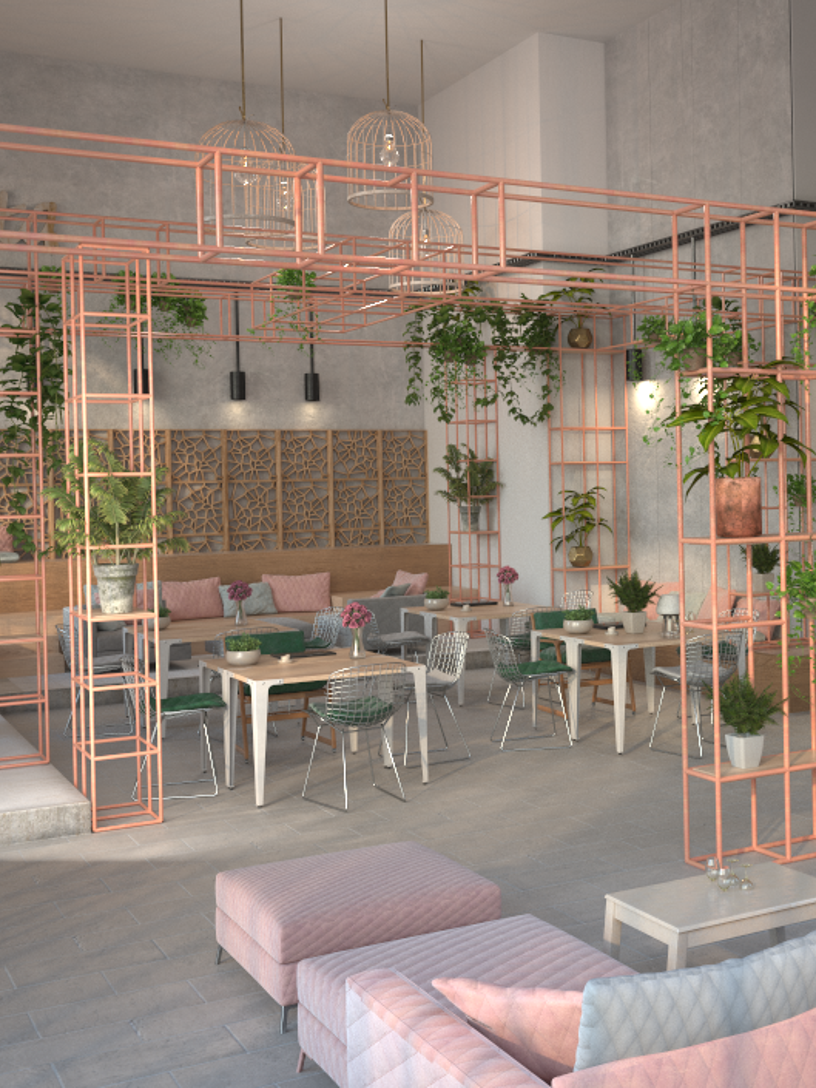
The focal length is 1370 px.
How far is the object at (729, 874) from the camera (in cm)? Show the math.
Opposite edges: (705, 872), (753, 881)
Real size ~ 19.8 cm
Size in the image = sqrt((753 - 705)**2 + (881 - 872)**2) = 49 px
Distance = focal length * real size / size in the image = 1370 * 19.8 / 49 = 553.6 cm
